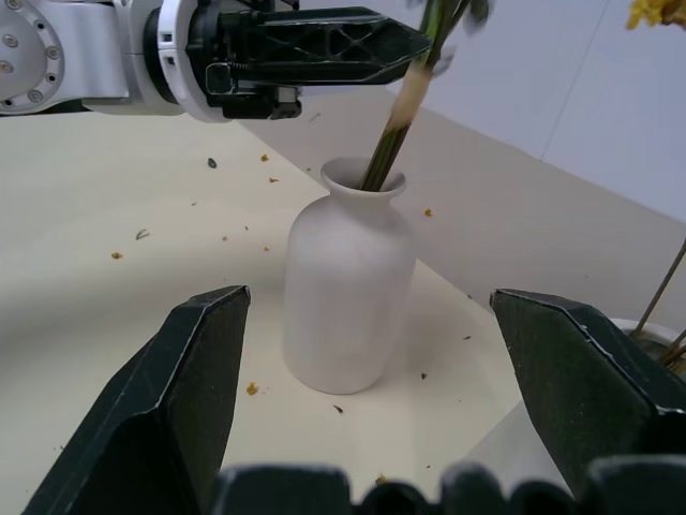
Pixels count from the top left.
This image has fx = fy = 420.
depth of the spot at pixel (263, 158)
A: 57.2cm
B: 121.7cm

A

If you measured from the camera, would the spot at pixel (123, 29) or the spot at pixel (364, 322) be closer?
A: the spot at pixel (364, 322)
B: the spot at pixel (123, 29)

B

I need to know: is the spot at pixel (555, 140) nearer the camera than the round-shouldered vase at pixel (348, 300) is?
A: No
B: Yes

A

